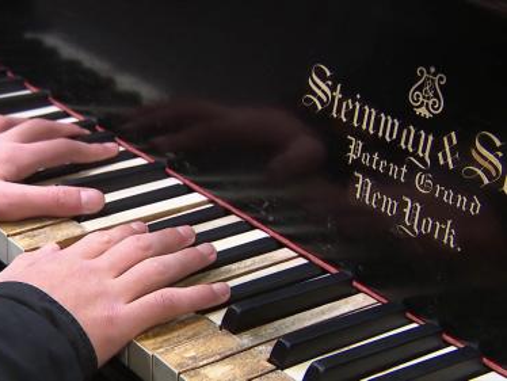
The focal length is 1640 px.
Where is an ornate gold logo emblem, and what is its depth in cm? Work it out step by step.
Pixel: (427, 92)
Edges: (424, 117), (431, 67)
Apparent size = √((431 − 424)² + (117 − 67)²) = 50 px
Real size ≈ 3.1 cm
Depth = focal length × real size ÷ apparent size = 1640 × 3.1 ÷ 50 = 101.7 cm
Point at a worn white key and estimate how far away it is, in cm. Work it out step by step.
Pixel: (102, 223)
Edges: (7, 250), (205, 198)
Apparent size = √((205 − 7)² + (250 − 198)²) = 205 px
Real size ≈ 14.3 cm
Depth = focal length × real size ÷ apparent size = 1640 × 14.3 ÷ 205 = 114.4 cm
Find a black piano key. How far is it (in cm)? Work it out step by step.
Pixel: (336, 334)
Edges: (270, 357), (404, 311)
Apparent size = √((404 − 270)² + (357 − 311)²) = 142 px
Real size ≈ 8.8 cm
Depth = focal length × real size ÷ apparent size = 1640 × 8.8 ÷ 142 = 101.6 cm
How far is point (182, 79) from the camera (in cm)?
120.6
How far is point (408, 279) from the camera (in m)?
1.056
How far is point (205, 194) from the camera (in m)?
1.206
